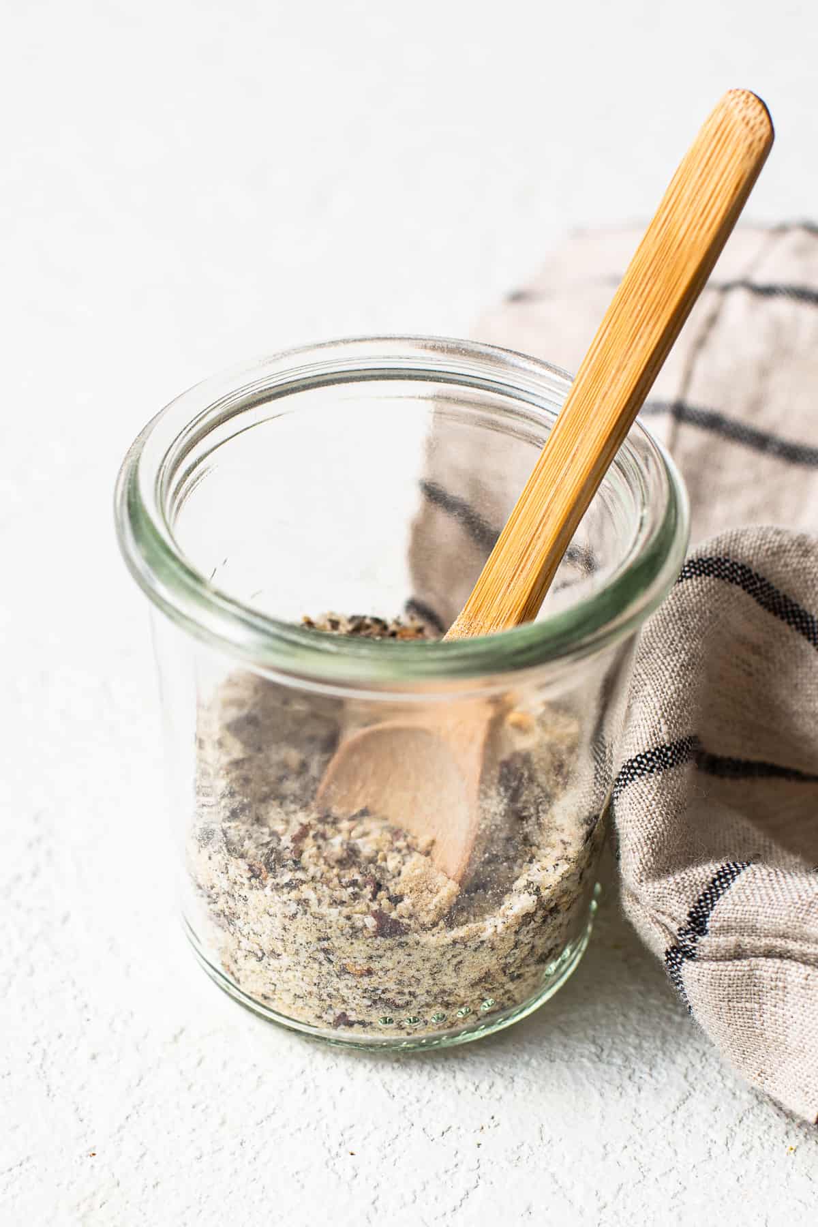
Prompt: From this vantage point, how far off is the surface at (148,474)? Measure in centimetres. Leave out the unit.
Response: 26.3

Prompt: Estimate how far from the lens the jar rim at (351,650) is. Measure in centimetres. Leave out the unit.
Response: 24.1

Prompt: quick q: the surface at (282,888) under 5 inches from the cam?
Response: no

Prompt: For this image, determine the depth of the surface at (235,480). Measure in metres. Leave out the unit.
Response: 0.295

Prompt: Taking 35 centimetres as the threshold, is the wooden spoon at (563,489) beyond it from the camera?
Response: no

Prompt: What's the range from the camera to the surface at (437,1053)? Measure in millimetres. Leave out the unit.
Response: 288

